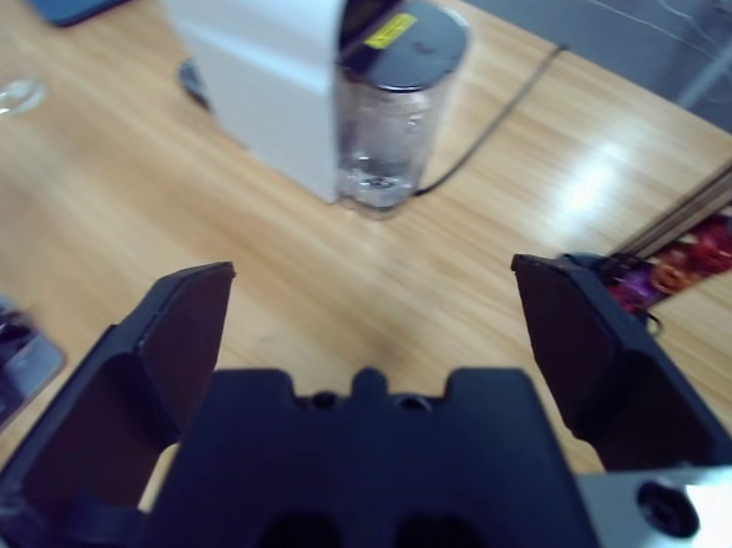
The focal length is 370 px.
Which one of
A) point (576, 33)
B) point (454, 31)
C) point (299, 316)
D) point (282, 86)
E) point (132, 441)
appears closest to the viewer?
point (132, 441)

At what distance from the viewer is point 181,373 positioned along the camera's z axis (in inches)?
3.61

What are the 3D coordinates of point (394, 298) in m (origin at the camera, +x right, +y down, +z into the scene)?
(0.029, 0.024, 0.370)

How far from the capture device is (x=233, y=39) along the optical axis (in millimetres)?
304

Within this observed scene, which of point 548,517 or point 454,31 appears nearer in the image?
point 548,517

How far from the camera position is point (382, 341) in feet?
1.150

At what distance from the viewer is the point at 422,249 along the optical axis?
1.296ft

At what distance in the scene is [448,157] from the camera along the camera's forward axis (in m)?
0.449

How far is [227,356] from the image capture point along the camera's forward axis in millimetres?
338

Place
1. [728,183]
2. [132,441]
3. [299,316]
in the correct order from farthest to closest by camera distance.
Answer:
[299,316] > [728,183] > [132,441]

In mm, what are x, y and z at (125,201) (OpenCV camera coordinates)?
(-260, -79, 403)

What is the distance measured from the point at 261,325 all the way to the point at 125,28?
19.45 inches

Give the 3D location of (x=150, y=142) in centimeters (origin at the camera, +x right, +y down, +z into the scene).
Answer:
(-25.3, -15.4, 43.8)

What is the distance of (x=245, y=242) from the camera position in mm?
388

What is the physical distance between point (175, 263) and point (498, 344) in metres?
0.330

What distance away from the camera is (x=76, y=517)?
0.055 metres

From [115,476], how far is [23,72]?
649mm

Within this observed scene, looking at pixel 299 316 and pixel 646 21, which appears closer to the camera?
pixel 299 316

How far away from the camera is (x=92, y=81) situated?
18.77 inches

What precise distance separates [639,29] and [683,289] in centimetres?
233.8

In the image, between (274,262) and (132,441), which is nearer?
(132,441)

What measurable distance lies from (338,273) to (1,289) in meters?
0.328

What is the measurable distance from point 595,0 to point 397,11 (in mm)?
2371
